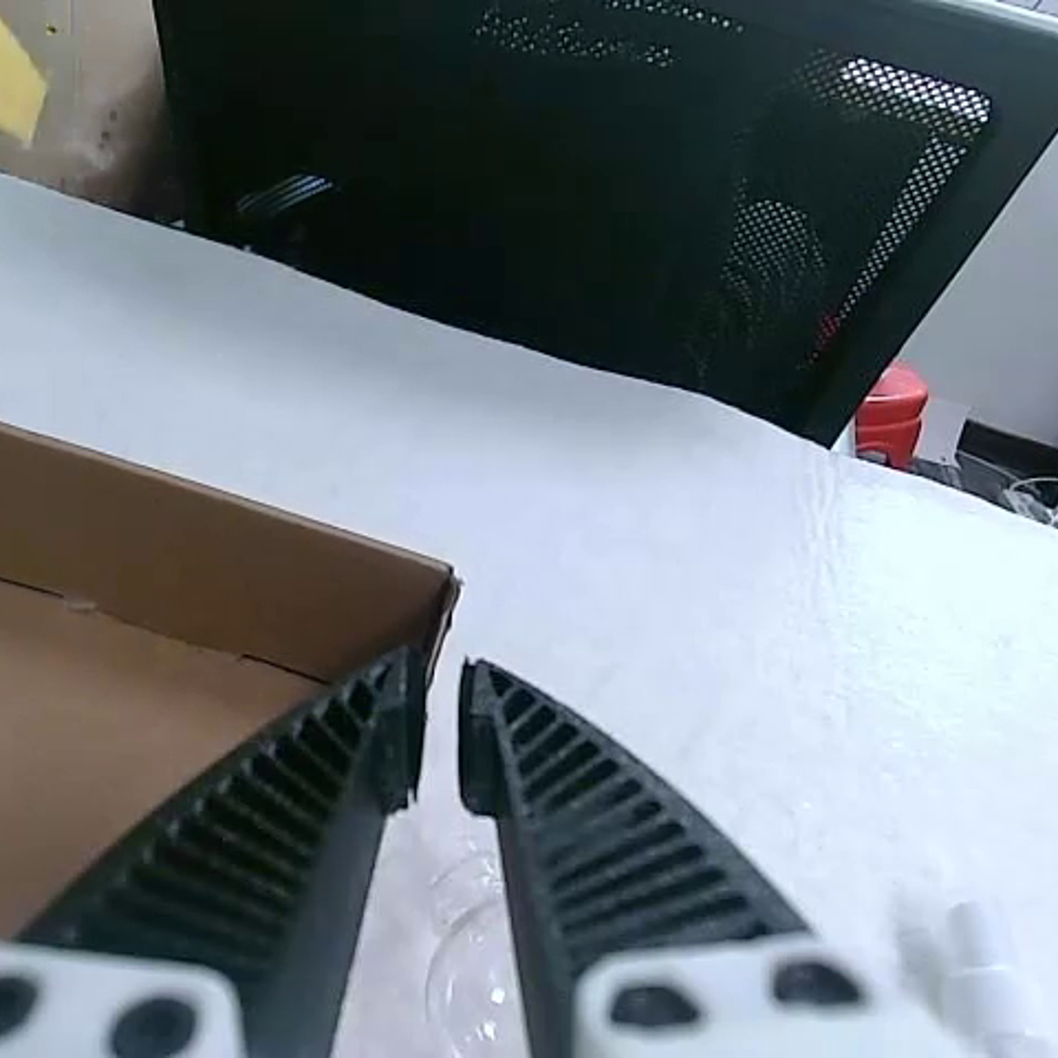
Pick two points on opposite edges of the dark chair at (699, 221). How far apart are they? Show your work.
True span ~ 48.9 cm
Opposite edges: (190, 221), (992, 221)
Apparent span = 992 - 190 = 802 px
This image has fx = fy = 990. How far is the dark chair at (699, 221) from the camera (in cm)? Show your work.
Distance = focal length * true span / apparent span = 990 * 48.9 / 802 = 60.4 cm
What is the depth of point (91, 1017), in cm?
6.9
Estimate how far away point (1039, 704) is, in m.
0.352
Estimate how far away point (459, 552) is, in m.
0.339
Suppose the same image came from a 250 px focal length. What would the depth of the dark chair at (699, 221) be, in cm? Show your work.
Distance = focal length * true span / apparent span = 250 * 48.9 / 802 = 15.2 cm
